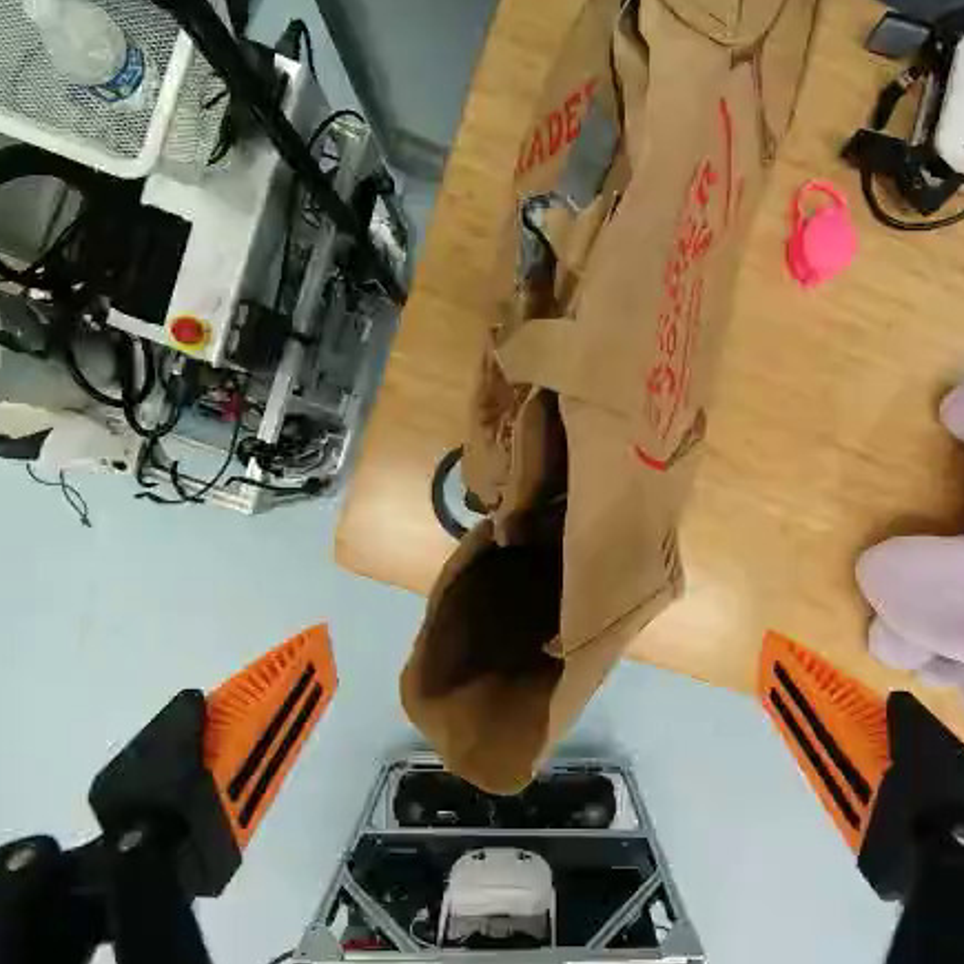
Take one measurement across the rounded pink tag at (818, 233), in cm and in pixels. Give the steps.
Physical size ~ 5.4 cm
Opposite edges: (787, 233), (856, 233)
Size in the image = 856 - 787 = 69 px
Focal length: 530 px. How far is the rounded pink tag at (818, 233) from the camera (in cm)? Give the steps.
Distance = focal length * physical size / size in the image = 530 * 5.4 / 69 = 41.5 cm
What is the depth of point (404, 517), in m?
0.462
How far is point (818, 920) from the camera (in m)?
1.367
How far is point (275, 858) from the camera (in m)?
1.230
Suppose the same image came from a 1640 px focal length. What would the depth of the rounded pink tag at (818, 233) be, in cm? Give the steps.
Distance = focal length * physical size / size in the image = 1640 * 5.4 / 69 = 128.3 cm
